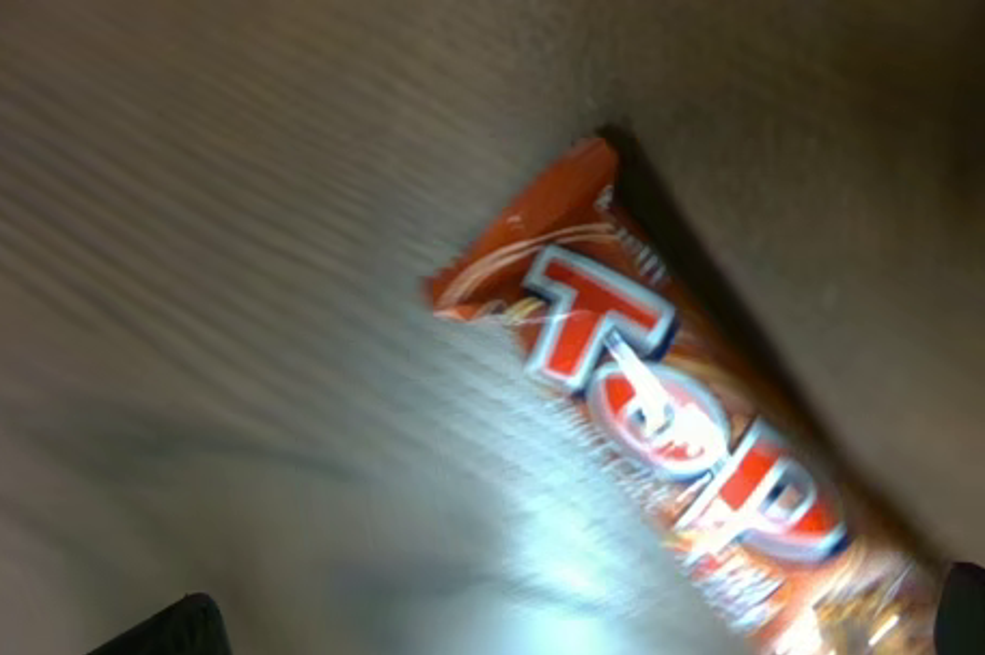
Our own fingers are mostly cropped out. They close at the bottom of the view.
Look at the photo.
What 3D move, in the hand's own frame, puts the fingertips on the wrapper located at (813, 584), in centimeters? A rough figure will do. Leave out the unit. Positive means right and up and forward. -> 6, -4, 6
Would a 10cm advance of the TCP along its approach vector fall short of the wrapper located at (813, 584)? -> No
